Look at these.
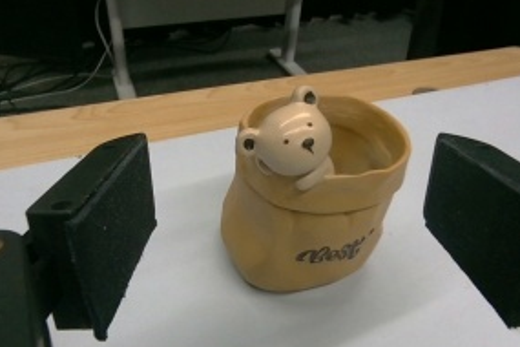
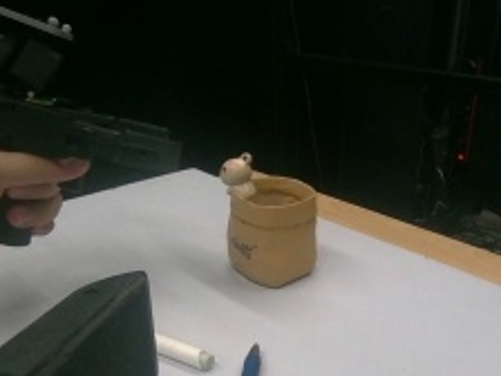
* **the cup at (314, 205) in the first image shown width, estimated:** 7 cm
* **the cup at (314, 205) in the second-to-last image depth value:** 16 cm
